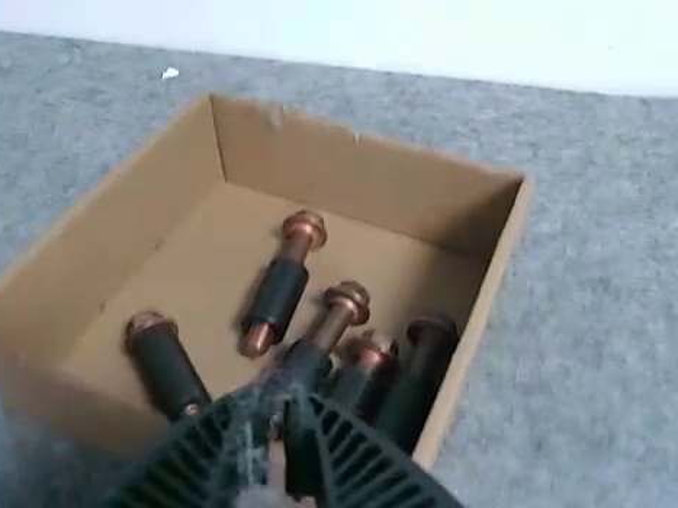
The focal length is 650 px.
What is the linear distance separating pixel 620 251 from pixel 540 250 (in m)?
0.04

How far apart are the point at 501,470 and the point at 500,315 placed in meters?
0.07

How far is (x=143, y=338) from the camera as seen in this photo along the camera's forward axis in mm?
243

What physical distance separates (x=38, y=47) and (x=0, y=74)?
3.8cm

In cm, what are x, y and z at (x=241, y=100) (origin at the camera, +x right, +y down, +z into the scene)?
(-4.3, -6.8, 29.4)

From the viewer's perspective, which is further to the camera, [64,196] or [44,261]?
[64,196]

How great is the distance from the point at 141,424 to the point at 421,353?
0.10 metres

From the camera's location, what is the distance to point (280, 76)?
0.41 meters

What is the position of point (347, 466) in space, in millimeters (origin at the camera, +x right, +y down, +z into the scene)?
(1, 33, 101)

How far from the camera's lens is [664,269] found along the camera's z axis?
30.1 centimetres

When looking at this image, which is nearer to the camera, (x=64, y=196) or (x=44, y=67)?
(x=64, y=196)

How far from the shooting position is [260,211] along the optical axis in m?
0.32

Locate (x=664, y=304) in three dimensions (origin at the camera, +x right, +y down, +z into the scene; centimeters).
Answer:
(13.9, 2.2, 28.5)

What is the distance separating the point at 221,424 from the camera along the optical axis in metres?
0.11

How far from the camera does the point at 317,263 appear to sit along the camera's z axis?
0.955ft

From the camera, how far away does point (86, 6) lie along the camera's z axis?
1.411 feet

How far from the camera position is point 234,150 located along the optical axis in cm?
31.3

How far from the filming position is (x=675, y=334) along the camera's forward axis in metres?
0.27

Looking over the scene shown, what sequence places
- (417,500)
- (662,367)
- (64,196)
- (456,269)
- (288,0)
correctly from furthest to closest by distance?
(288,0) → (64,196) → (456,269) → (662,367) → (417,500)

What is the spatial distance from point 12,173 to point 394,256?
0.654 ft

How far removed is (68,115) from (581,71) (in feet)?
1.00

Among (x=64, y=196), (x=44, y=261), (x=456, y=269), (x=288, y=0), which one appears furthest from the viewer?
(x=288, y=0)

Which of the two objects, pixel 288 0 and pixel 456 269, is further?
pixel 288 0
